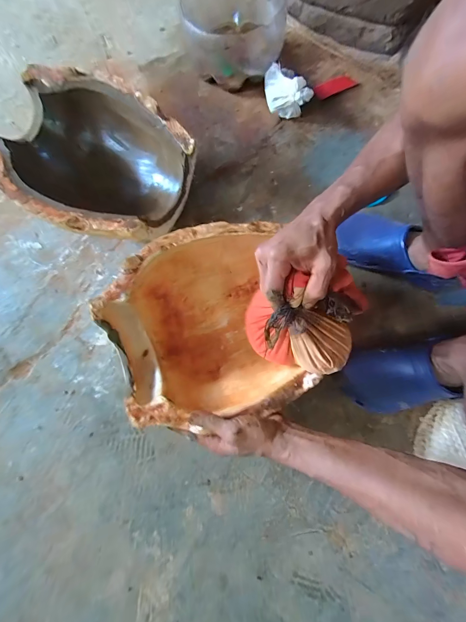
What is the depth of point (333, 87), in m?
0.701
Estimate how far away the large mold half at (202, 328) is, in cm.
44.5
